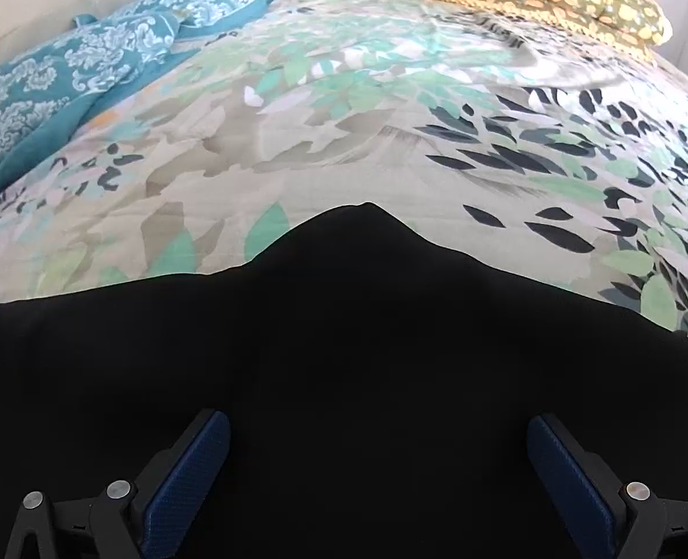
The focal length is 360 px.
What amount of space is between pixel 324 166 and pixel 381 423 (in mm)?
162

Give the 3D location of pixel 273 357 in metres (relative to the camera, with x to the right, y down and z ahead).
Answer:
(-0.023, 0.025, 0.114)

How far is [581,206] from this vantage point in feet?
0.61

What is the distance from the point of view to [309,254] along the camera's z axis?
129 mm

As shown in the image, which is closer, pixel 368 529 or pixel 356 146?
pixel 368 529

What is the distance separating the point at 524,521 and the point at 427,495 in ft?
0.11

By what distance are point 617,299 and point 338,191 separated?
6.28 inches

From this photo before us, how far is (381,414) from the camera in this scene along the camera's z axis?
10.2 cm

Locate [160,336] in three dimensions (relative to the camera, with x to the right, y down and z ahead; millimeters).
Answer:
(-68, 19, 117)

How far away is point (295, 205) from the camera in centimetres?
18.8

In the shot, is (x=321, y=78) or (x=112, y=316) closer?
(x=112, y=316)

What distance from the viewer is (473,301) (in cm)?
11.9

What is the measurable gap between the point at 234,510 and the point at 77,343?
0.306 ft

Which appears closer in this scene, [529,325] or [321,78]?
[529,325]

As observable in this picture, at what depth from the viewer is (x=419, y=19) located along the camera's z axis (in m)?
0.55

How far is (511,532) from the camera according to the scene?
7.7cm

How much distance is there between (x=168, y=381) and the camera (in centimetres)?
10.9

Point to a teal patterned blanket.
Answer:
(35, 82)

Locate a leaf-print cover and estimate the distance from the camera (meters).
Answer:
[356, 122], 0.253 meters
